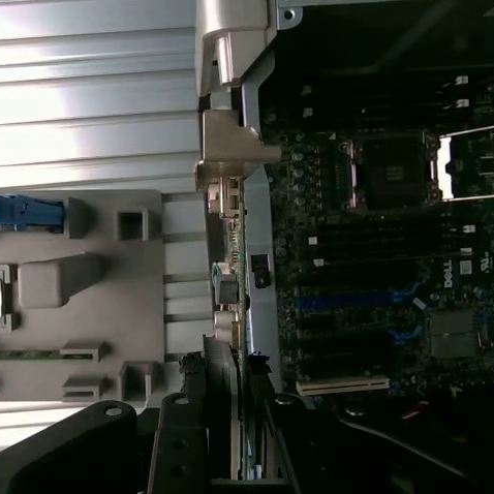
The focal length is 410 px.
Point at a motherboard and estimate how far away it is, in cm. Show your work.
Position in the image: (404, 281)
Edge pixels: (397, 101), (414, 395)
Size in the image = √((414 - 397)² + (395 - 101)²) = 294 px
Real size ≈ 28.3 cm
Depth = focal length · real size / size in the image = 410 · 28.3 / 294 = 39.5 cm
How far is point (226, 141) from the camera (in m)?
0.130
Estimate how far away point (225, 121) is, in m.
0.130
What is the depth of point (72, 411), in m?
0.408
